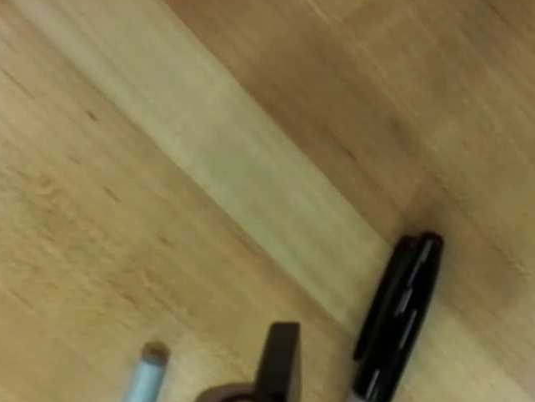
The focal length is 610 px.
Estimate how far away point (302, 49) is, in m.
0.160
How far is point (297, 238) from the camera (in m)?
0.171
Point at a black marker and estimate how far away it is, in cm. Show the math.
Location: (396, 320)
Edge pixels: (362, 327), (414, 347)
Size in pixels = sqrt((414 - 362)**2 + (347 - 327)**2) = 56 px
Actual size ~ 1.6 cm
Depth = focal length * actual size / size in pixels = 610 * 1.6 / 56 = 17.4 cm
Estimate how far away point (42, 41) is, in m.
0.150
